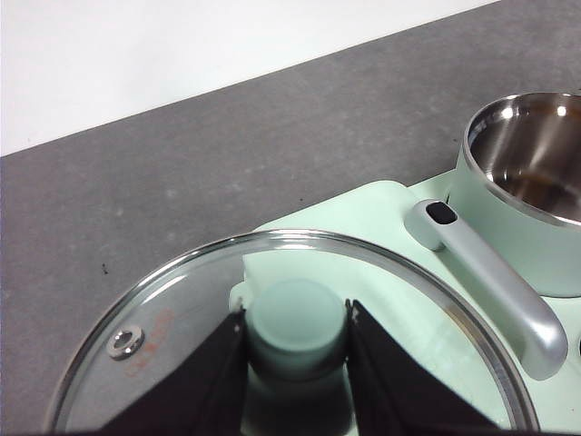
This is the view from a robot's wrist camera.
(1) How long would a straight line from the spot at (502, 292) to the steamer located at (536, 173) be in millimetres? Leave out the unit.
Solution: 183
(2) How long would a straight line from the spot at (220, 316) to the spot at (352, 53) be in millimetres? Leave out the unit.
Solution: 651
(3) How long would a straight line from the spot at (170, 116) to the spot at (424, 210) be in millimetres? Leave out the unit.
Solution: 455
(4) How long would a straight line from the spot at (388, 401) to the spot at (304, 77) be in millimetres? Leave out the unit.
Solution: 657
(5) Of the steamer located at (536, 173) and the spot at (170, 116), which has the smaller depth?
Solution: steamer located at (536, 173)
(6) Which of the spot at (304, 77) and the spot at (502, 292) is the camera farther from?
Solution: spot at (304, 77)
